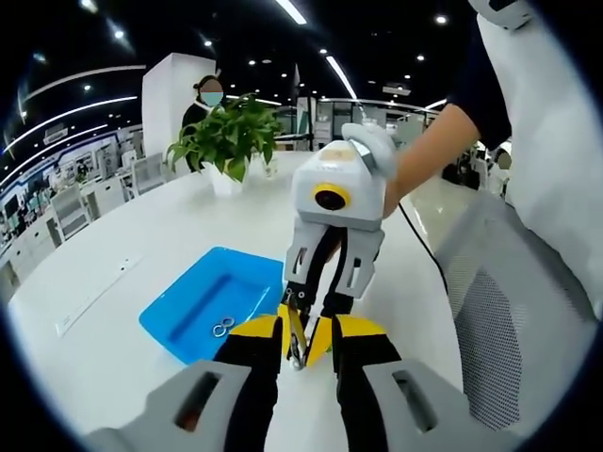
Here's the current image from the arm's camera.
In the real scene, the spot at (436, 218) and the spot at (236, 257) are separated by 287.8 cm, point to point.
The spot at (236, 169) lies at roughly 54.9 cm from the camera.
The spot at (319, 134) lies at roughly 546.2 cm from the camera.
